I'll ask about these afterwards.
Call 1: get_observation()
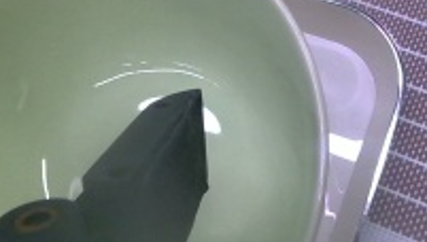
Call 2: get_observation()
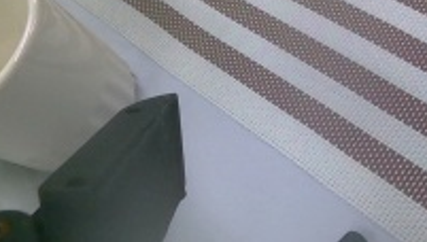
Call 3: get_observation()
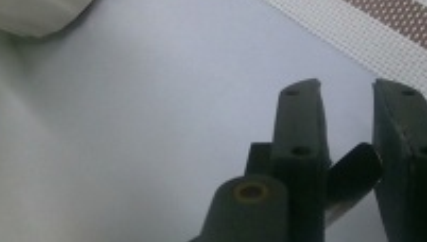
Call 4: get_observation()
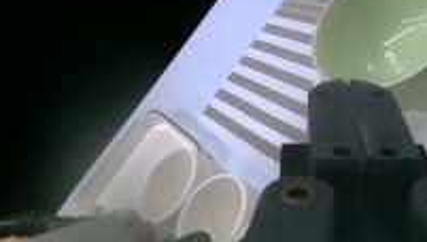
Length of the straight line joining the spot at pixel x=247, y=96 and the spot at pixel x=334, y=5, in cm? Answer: 15.8
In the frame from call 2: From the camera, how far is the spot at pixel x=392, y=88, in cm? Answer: 17.4
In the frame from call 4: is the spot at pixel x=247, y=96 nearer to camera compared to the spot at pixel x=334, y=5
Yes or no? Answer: no
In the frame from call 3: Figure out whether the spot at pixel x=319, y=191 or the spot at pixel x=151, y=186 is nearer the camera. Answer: spot at pixel x=319, y=191
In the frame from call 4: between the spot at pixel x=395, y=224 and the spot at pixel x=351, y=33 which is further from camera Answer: spot at pixel x=351, y=33
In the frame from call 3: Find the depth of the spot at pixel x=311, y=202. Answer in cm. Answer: 7.6
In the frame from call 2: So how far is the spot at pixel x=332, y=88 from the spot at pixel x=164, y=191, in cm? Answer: 11.0
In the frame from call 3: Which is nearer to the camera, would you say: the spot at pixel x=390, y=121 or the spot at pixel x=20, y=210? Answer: spot at pixel x=390, y=121
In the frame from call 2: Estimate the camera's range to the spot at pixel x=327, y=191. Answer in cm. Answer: 17.1
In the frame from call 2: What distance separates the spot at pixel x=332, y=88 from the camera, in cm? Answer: 18.4
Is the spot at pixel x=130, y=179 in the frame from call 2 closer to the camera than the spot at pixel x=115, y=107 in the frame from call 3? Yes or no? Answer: yes
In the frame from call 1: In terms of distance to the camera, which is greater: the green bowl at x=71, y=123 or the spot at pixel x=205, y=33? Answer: green bowl at x=71, y=123
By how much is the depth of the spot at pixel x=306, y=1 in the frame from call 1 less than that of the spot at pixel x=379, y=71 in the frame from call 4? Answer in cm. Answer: 18.0
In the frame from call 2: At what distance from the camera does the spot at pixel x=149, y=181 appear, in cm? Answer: 8.8
